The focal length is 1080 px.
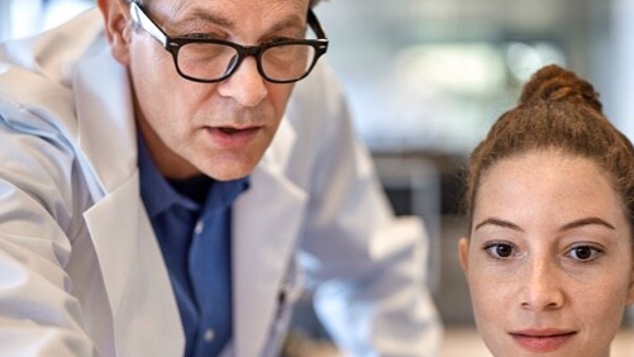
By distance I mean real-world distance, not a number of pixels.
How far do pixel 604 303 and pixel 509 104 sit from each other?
0.28 metres

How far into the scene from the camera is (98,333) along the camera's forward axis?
1160 mm

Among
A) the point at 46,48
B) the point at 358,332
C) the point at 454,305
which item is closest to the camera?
the point at 46,48

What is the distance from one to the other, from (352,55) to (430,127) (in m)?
1.86

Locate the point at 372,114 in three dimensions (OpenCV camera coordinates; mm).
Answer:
(784, -900, 15283)

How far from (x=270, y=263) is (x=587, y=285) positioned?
0.53 meters

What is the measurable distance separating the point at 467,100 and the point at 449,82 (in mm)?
365

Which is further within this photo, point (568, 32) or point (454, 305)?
point (568, 32)

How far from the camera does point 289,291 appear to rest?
5.18ft

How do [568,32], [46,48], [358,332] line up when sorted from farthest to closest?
[568,32], [358,332], [46,48]

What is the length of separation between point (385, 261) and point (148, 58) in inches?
31.7

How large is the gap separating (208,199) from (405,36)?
1288 centimetres

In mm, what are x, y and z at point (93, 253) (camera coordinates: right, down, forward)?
(-238, 80, 1151)

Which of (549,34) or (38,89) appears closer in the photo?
(38,89)

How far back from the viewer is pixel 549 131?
1101 mm

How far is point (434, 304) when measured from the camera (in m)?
4.13

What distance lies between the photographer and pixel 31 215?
1.00 metres

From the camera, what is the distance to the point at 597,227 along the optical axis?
103 cm

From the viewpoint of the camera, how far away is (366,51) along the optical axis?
49.7 ft

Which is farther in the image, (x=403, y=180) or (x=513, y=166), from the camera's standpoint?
(x=403, y=180)

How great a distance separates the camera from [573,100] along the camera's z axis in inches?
45.6

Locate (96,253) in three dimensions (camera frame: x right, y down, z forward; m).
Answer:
(-0.23, 0.08, 1.13)

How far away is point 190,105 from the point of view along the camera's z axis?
108cm
